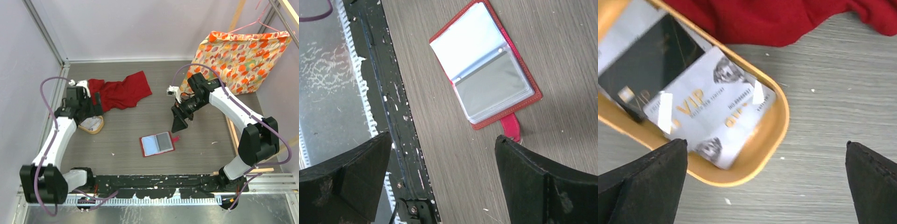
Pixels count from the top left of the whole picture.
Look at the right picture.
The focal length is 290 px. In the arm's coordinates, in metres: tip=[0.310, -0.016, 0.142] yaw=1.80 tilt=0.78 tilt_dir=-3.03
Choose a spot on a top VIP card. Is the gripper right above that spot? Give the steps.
Top VIP card: pixel (708, 105)
Where the gripper would land: (753, 118)
Error right in the image ≈ -0.040 m
Error up in the image ≈ 0.012 m
Image right, in the arm's axes = (cos(yaw), sin(yaw)) = (cos(1.80), sin(1.80)) = (-0.227, 0.974)
Image up, in the arm's axes = (-sin(yaw), cos(yaw)) = (-0.974, -0.227)
Move = error right · image right + error up · image up = -0.040 · (-0.227, 0.974) + 0.012 · (-0.974, -0.227) = (-0.003, -0.042) m
New position = tip + move = (0.310, -0.016) + (-0.003, -0.042) = (0.307, -0.058) m
Distance to move = √((-0.003)² + (-0.042)²) = 0.042 m
Lined up (within 0.02 m)? 0.042 ≥ 0.02, so no
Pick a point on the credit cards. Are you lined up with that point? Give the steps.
Credit cards: pixel (649, 62)
Where the gripper would land: (753, 118)
Error right in the image ≈ -0.088 m
Error up in the image ≈ 0.049 m
Image right, in the arm's axes = (cos(yaw), sin(yaw)) = (cos(1.80), sin(1.80)) = (-0.227, 0.974)
Image up, in the arm's axes = (-sin(yaw), cos(yaw)) = (-0.974, -0.227)
Move = error right · image right + error up · image up = -0.088 · (-0.227, 0.974) + 0.049 · (-0.974, -0.227) = (-0.028, -0.097) m
New position = tip + move = (0.310, -0.016) + (-0.028, -0.097) = (0.282, -0.113) m
Distance to move = √((-0.028)² + (-0.097)²) = 0.101 m
Lined up (within 0.02 m)? 0.101 ≥ 0.02, so no
